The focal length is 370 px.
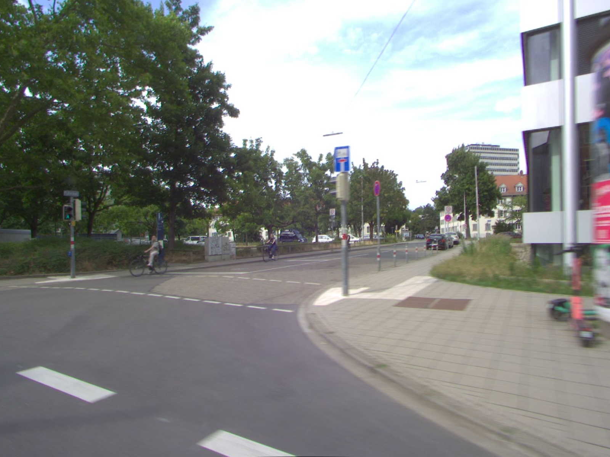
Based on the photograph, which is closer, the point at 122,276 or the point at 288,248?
the point at 122,276

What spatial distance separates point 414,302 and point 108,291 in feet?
27.4

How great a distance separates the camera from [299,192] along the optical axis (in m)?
39.0

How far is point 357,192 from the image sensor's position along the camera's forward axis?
173 ft

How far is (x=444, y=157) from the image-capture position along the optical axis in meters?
80.2

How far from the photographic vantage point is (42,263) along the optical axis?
16062mm

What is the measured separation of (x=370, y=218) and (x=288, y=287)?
136 feet

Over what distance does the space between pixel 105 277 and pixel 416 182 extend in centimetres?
4127

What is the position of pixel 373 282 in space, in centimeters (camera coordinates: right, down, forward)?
(214, 164, 1175)

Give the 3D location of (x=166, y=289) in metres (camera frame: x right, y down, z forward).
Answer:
(-4.02, 1.69, 10.79)

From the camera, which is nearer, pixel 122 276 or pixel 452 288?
pixel 452 288

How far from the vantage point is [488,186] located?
243ft

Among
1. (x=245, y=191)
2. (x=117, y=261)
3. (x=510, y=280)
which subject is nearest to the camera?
(x=510, y=280)

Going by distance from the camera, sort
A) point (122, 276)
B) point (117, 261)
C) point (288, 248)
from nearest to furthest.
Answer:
point (122, 276) → point (117, 261) → point (288, 248)

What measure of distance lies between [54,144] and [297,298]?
23.4 metres

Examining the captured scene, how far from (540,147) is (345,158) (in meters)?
13.3

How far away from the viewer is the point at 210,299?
933 cm

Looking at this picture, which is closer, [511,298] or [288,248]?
[511,298]

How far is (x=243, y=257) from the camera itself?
25.8 metres

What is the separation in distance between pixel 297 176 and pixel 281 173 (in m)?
1.58

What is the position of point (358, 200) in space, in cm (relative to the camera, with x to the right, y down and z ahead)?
(790, -400, 5563)

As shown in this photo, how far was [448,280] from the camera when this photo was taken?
11.0 m

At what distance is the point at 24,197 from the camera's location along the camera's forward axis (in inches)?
1195
